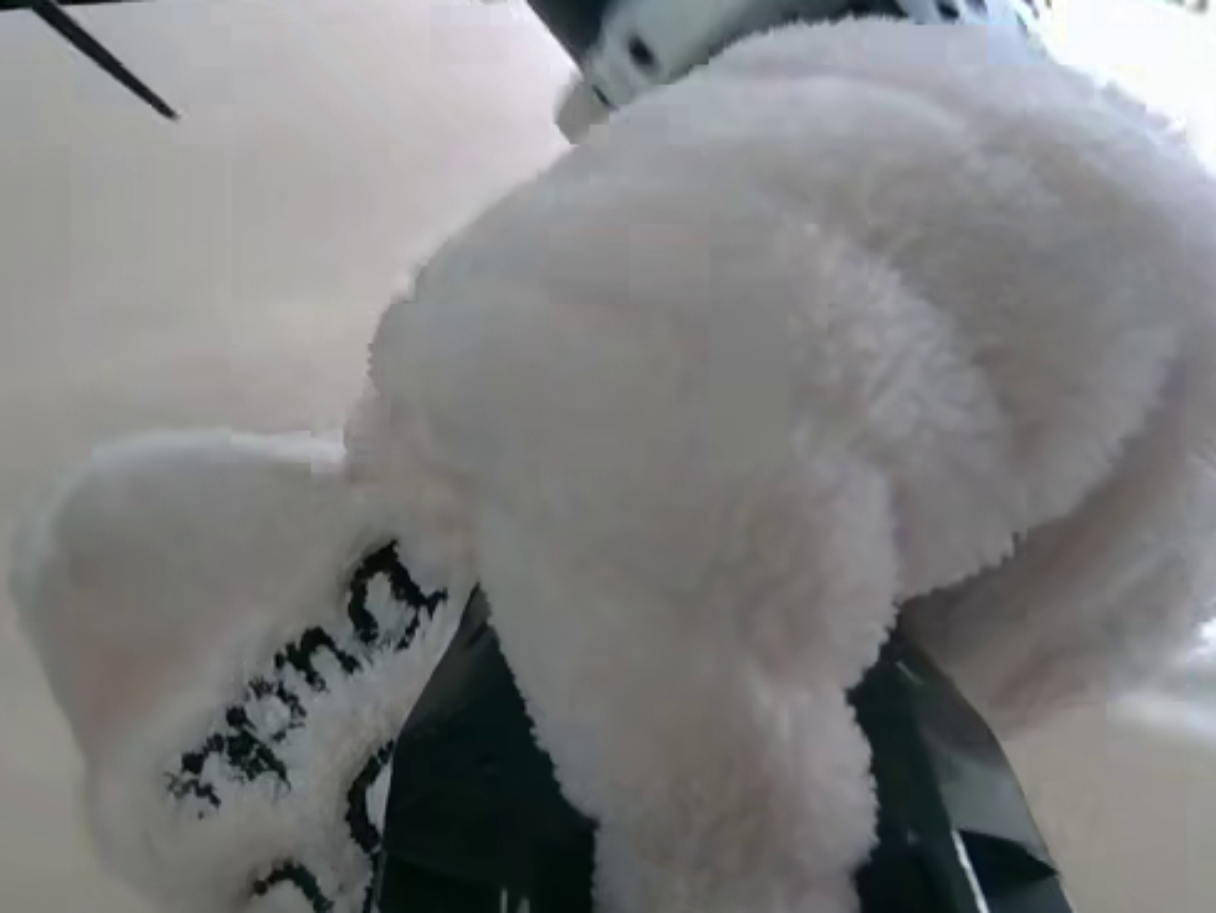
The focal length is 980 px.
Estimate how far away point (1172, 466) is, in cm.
6.7
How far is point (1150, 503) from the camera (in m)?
0.068
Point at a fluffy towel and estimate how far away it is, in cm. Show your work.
Pixel: (879, 329)
Opposite edges: (474, 224), (872, 832)
Apparent span = √((872 − 474)² + (832 − 224)²) = 727 px
Actual span ≈ 4.7 cm
Distance from the camera = focal length × actual span / apparent span = 980 × 4.7 / 727 = 6.3 cm
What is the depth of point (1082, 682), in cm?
7.7
